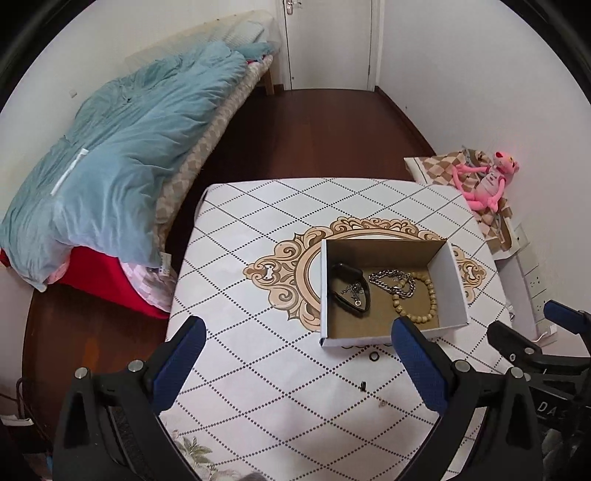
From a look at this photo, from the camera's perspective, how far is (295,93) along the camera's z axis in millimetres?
1783

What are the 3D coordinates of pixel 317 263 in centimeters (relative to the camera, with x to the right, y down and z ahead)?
(3.0, 1.8, 33.3)

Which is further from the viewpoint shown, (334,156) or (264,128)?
(264,128)

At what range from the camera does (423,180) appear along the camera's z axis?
0.74 meters

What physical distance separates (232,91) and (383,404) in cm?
110.8

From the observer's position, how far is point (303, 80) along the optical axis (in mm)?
1770

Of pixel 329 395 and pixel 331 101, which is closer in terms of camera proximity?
pixel 329 395

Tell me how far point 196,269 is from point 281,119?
1506mm

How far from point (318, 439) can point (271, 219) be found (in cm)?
33.9

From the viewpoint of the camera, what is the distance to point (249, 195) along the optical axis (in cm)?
41.9

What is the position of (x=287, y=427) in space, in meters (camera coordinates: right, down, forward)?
(-0.012, 0.213, 0.214)

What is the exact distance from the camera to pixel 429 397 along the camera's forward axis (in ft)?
0.21

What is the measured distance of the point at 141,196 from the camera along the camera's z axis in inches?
13.20

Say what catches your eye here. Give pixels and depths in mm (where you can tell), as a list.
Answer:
- table (258, 229): 372 mm
- open cardboard box (448, 285): 251 mm
- wooden bead bracelet (417, 302)
- silver chain (393, 283)
- pink plush toy (487, 181)
- black bangle (349, 293)

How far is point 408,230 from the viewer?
356mm

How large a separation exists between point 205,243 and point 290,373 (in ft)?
0.81

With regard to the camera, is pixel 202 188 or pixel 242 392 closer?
pixel 242 392

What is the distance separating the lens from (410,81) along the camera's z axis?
111.9 cm
